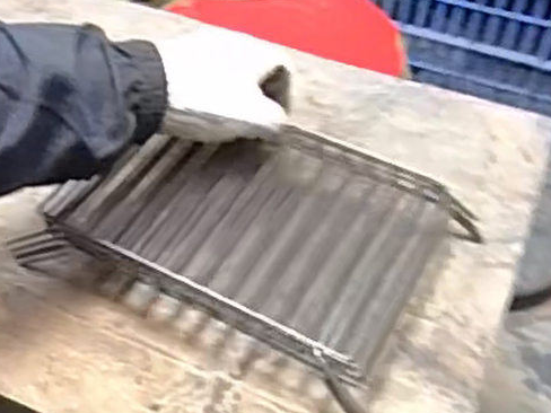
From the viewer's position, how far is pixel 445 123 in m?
0.816

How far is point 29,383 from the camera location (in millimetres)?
580

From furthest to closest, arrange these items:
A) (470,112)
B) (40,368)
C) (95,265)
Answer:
1. (470,112)
2. (95,265)
3. (40,368)

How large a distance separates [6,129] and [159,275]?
0.510ft

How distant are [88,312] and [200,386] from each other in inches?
3.99

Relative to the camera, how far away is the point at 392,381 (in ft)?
2.002

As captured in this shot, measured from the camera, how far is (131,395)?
582 millimetres

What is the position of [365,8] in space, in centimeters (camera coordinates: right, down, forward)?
(12.1, -27.1, 119.9)

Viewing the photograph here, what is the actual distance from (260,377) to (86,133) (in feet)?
0.673

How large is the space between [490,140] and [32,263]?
423 millimetres

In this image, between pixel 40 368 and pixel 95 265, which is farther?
pixel 95 265

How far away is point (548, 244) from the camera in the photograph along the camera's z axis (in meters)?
1.429

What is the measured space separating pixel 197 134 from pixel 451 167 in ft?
0.848

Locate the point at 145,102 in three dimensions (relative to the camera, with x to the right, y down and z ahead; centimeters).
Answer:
(-8.7, -7.0, 57.2)

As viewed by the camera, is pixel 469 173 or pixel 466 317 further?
pixel 469 173

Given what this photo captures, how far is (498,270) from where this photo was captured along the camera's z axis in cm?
69.8

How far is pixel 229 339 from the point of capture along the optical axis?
62.0cm

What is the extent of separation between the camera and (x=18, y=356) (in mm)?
590

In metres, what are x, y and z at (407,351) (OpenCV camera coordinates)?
(0.089, 0.100, 0.629)

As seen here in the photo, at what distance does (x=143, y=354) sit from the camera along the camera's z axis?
1.989ft

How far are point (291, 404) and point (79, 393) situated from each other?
5.61 inches

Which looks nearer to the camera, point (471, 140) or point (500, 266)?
point (500, 266)

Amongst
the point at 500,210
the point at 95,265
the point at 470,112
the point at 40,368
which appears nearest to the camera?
the point at 40,368
